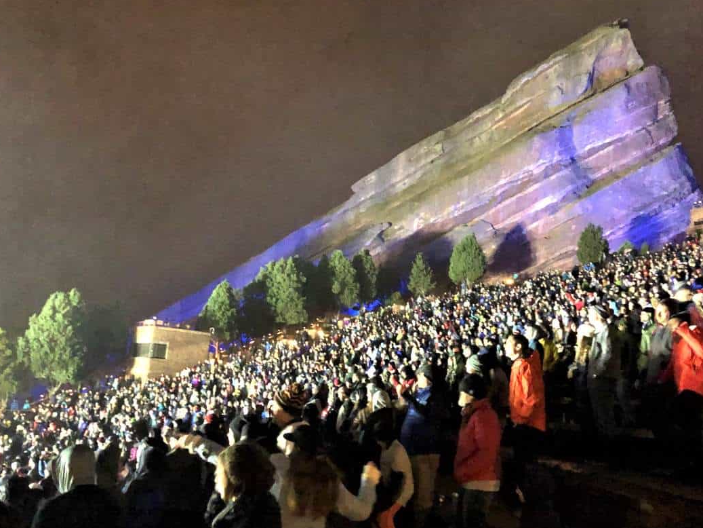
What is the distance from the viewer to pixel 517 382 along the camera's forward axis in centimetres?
337

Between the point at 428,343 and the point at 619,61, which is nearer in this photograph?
the point at 428,343

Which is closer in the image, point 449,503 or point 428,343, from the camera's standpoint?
point 449,503

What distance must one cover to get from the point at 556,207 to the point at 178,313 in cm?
2296

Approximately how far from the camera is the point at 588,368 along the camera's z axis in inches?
162

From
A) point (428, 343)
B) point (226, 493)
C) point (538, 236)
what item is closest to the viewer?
point (226, 493)

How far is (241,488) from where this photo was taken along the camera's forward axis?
1.60 meters

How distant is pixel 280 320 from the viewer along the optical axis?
27966 millimetres

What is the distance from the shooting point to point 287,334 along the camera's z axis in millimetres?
26951

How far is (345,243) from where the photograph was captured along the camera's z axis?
3936 centimetres

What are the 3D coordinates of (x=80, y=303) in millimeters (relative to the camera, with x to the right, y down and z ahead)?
(-11441, 1674, 21774)

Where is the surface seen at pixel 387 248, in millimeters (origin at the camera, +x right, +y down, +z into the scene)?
(2505, -1068, 36505)

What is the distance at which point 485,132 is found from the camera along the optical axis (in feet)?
148

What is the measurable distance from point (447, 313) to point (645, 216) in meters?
14.3

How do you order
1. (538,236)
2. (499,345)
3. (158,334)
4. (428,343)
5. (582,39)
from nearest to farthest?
(499,345) < (428,343) < (158,334) < (538,236) < (582,39)

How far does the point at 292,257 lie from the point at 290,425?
1083 inches

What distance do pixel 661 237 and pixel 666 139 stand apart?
8.44m

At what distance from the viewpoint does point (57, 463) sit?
6.89 ft

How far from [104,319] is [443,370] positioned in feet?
64.4

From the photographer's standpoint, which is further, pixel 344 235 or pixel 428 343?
pixel 344 235

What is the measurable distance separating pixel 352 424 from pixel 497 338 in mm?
3898

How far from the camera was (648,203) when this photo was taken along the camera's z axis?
83.0 feet

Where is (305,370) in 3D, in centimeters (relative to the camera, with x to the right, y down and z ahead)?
(-114, 261, 1280)
